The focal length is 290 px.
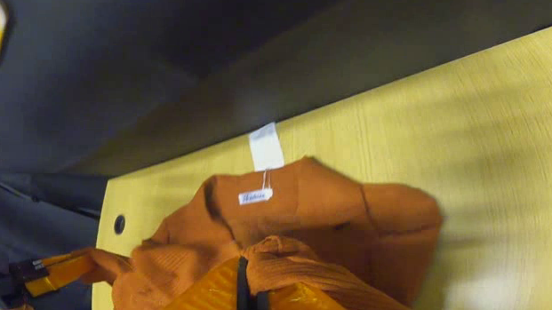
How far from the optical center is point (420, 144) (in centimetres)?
29.3

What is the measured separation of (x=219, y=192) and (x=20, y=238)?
85.2 centimetres

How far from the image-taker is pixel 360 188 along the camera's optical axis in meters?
0.30

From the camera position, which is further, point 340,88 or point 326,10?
point 340,88

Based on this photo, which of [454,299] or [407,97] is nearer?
[454,299]

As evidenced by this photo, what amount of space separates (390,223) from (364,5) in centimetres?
22.4

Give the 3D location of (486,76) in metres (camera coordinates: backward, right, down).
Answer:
(-0.264, 0.259, -0.098)

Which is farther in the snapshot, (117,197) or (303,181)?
(117,197)

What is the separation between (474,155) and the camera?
0.25 metres

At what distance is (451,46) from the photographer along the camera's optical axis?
260 millimetres

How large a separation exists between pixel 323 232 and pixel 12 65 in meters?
0.37

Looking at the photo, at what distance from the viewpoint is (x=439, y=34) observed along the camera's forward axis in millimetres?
237

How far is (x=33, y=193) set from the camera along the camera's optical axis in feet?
2.19

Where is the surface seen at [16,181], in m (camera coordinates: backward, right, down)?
(-0.613, -0.803, 0.123)

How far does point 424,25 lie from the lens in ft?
0.73

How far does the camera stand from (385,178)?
303mm

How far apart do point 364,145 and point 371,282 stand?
17.9 centimetres

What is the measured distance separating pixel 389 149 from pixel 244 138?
0.23 metres

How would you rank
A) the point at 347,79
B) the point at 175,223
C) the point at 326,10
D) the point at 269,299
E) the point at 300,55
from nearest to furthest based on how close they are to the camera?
the point at 269,299 → the point at 326,10 → the point at 300,55 → the point at 347,79 → the point at 175,223

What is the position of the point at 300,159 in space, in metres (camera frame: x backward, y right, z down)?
(-0.355, 0.031, 0.007)

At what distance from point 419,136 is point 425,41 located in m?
0.12

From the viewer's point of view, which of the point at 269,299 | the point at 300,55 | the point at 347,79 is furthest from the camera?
the point at 347,79

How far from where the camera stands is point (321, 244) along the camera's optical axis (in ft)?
0.98
